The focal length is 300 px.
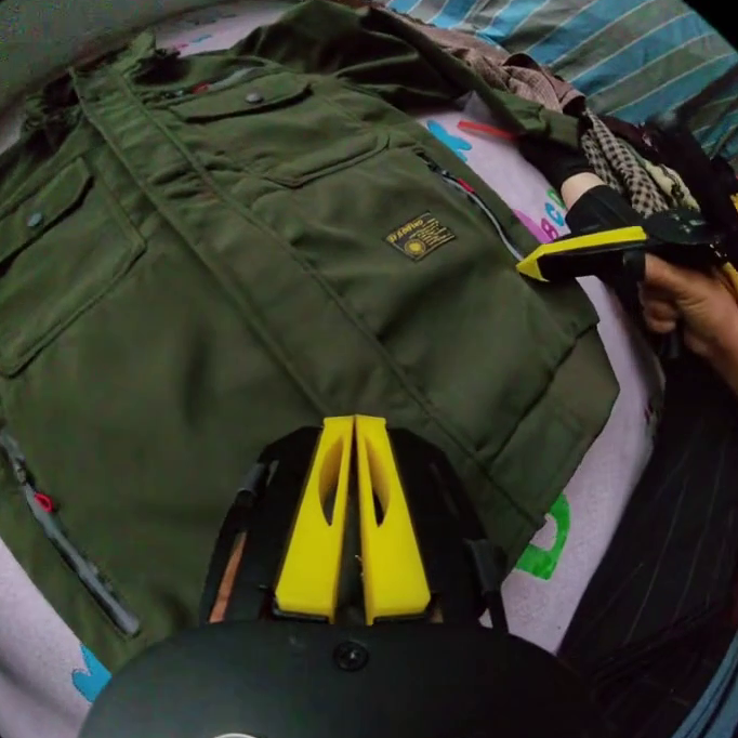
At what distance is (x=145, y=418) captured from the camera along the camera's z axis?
14.1 centimetres

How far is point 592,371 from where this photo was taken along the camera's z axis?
0.757 feet

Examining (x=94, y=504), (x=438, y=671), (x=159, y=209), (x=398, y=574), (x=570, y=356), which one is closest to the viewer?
(x=438, y=671)

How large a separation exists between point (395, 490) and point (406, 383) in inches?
4.30

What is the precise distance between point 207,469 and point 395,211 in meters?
0.226

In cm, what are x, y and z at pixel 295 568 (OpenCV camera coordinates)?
(-1.7, 4.6, 5.9)

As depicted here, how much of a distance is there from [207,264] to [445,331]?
0.162m

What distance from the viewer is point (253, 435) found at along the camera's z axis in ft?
0.513

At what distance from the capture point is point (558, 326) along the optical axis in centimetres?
23.9

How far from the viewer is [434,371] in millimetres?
199

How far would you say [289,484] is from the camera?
3.26 inches

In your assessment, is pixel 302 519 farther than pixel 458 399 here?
No

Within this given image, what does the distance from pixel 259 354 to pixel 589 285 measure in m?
0.409

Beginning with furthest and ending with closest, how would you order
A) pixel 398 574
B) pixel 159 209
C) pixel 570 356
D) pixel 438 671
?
1. pixel 570 356
2. pixel 159 209
3. pixel 398 574
4. pixel 438 671

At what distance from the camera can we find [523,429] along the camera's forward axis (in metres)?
0.200

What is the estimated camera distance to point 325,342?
181 millimetres

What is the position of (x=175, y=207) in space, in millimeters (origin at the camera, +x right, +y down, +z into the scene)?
(-135, -125, 181)

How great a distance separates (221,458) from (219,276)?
10.9 cm

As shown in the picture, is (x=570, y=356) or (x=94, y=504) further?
(x=570, y=356)

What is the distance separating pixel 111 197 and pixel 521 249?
14.22 inches

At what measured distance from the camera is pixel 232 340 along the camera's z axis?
6.61 inches

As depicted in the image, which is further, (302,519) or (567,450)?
(567,450)

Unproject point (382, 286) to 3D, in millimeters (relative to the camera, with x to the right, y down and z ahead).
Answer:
(9, -56, 203)
